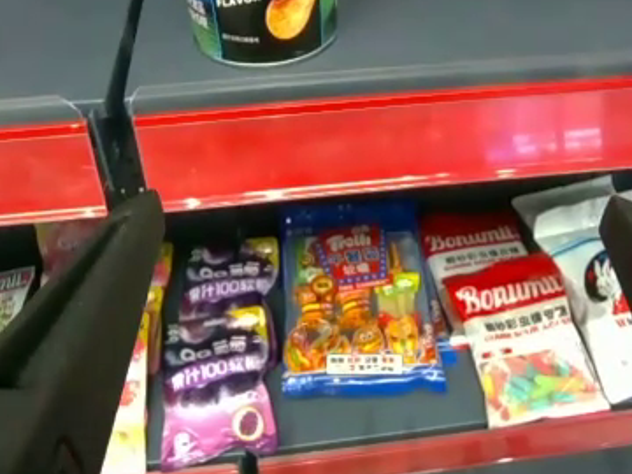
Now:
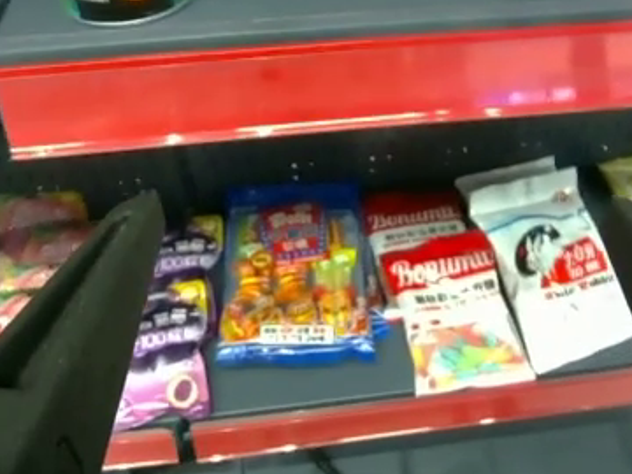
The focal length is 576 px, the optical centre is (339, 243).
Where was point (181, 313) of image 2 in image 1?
[241, 340]
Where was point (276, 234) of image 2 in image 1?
[336, 257]
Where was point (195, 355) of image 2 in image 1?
[259, 385]
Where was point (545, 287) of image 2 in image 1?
[616, 313]
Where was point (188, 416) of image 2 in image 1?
[255, 451]
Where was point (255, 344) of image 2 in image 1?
[322, 375]
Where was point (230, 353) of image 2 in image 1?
[296, 384]
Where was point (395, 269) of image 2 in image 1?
[462, 295]
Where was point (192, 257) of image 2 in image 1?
[247, 281]
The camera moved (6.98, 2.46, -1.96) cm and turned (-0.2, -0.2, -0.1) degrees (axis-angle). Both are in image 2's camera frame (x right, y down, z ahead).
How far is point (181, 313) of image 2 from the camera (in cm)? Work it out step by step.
Same point in image 1: (241, 340)
Lens distortion: small
With the camera's turn undone = (241, 340) rotated by (0.2, 0.2, 0.1) degrees = (243, 338)
Parallax in x = 243 - 181 = 62 px
Pixels from centre = 243 - 339 = -96 px
Depth = (focal length × move right - pixels from centre × move ahead) / parallax = (576 × 6.98 - (-96) × (-1.96)) / 62 = (4020.48 - 188.16) / 62 = 3832.32 / 62 = 61.8 cm
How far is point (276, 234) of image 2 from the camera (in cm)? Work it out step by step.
Same point in image 1: (336, 257)
Lens distortion: small
With the camera's turn undone = (336, 257) rotated by (0.2, 0.2, 0.1) degrees = (338, 255)
Parallax in x = 338 - 276 = 62 px
Pixels from centre = 338 - 339 = -1 px
Depth = (focal length × move right - pixels from centre × move ahead) / parallax = (576 × 6.98 - (-1) × (-1.96)) / 62 = (4020.48 - 1.96) / 62 = 4018.52 / 62 = 64.8 cm
